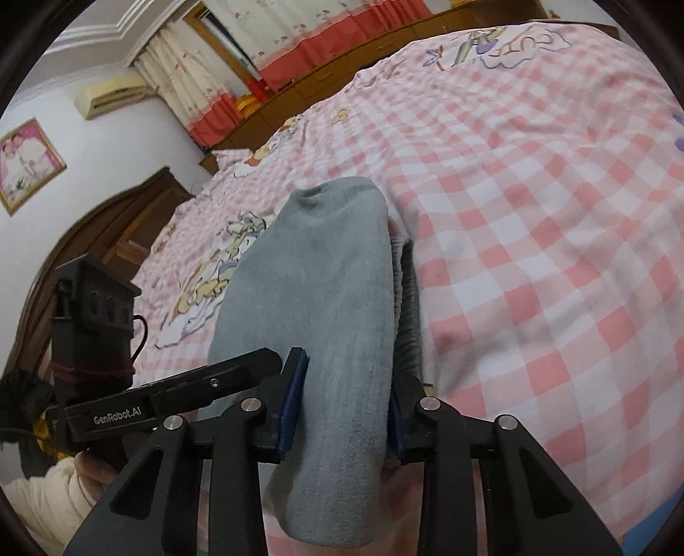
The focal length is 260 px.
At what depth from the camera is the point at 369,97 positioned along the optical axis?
46.5cm

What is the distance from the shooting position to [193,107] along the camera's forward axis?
1777 mm

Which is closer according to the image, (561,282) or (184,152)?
(561,282)

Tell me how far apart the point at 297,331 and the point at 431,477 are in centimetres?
10.3

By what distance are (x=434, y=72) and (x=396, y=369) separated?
1.778ft

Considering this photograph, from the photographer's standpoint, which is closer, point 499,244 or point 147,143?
point 499,244

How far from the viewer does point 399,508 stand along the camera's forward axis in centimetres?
7.9

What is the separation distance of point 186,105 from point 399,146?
2703 mm

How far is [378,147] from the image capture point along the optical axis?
0.29m

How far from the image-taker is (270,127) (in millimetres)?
1914

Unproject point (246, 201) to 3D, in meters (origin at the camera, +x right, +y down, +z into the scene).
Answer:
(-0.193, -0.175, 0.487)

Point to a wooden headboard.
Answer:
[107,240]

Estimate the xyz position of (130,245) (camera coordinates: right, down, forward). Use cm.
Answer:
(-122.3, -24.7, 114.1)

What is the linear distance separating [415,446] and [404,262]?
9.3 cm

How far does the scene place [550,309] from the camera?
9.1cm

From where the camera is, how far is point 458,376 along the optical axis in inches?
3.71

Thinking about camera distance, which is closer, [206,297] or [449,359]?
[449,359]

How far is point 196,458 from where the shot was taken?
61 mm
